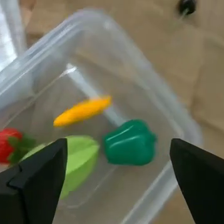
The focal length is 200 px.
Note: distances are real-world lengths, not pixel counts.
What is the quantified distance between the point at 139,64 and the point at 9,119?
0.452 feet

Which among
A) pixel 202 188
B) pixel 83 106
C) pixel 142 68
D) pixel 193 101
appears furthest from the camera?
pixel 193 101

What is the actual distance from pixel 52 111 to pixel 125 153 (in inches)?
3.50

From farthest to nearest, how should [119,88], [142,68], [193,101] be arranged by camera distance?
[193,101] → [119,88] → [142,68]

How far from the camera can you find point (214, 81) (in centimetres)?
29.3

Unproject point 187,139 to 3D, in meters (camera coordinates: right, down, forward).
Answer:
(0.075, 0.028, 0.206)

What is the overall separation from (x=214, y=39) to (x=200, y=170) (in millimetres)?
278

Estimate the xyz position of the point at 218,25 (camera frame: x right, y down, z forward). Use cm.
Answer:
(15.7, -12.8, 30.4)

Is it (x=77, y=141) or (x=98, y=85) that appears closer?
(x=77, y=141)

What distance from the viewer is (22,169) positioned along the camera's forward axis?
68 millimetres

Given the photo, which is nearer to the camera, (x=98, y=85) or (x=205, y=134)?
(x=98, y=85)

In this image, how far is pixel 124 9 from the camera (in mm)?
252

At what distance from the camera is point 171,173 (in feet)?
0.828

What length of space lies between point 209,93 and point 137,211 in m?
0.186

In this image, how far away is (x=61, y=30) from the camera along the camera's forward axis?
0.503ft

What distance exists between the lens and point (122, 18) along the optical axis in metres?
0.250

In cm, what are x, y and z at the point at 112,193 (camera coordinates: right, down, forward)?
(0.0, 9.4, 23.3)

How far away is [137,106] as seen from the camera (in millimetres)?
250

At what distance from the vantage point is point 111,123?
23.4 cm

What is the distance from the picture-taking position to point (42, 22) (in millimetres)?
218

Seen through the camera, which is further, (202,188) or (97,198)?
(97,198)

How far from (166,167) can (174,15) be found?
20.2cm
